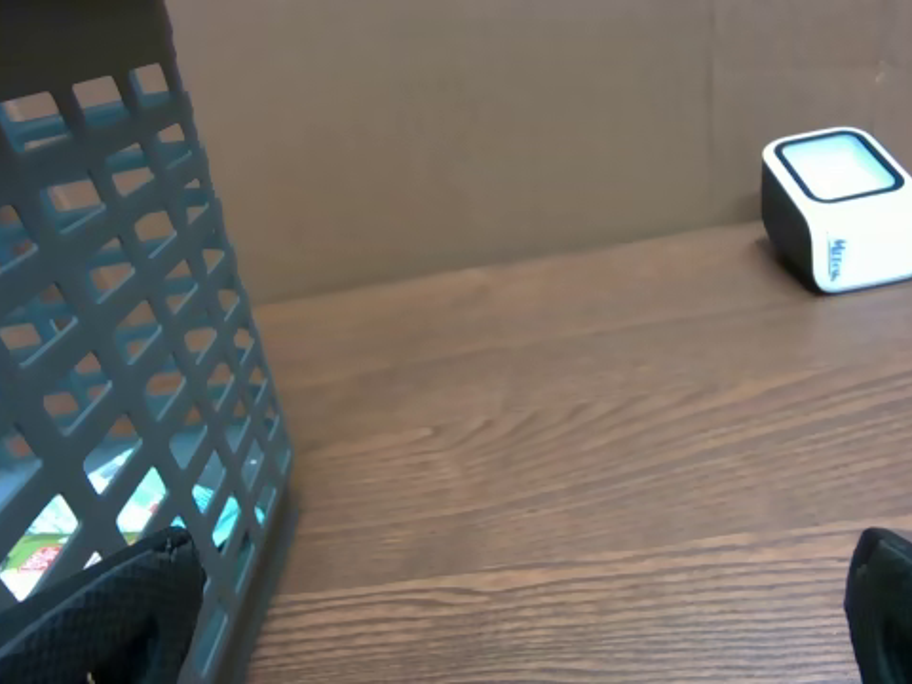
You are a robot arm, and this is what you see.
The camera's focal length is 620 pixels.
the grey basket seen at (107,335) distance (gripper tips): 16.5 centimetres
